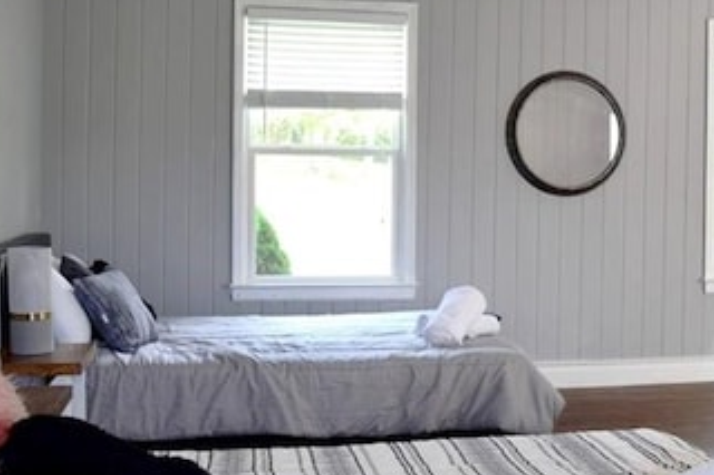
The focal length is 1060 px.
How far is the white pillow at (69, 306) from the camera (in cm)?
402.0
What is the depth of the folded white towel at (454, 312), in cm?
477.3
